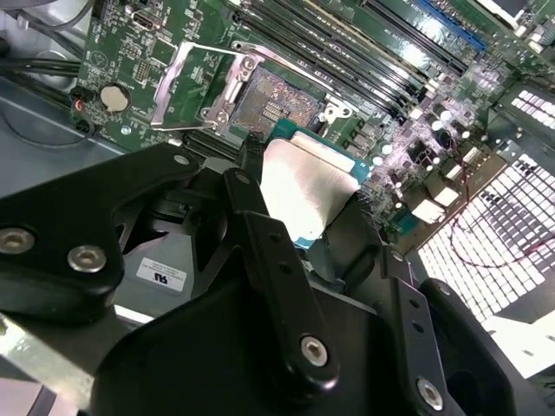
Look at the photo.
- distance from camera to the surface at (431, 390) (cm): 6.6
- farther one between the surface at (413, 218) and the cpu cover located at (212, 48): surface at (413, 218)
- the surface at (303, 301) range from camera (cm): 7.0
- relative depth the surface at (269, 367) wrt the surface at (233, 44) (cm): -17.9
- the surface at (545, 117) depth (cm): 23.4
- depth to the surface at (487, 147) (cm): 27.2
